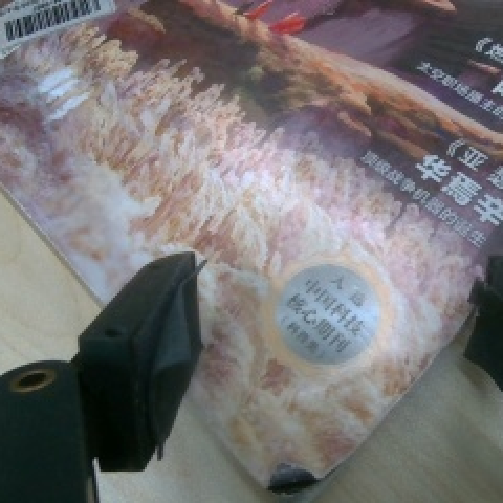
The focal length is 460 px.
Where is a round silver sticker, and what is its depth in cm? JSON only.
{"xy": [325, 309], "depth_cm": 10.6}
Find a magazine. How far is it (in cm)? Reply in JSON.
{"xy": [344, 143], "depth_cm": 12.3}
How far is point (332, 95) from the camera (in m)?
0.130
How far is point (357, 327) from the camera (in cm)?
10.4
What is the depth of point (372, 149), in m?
0.122
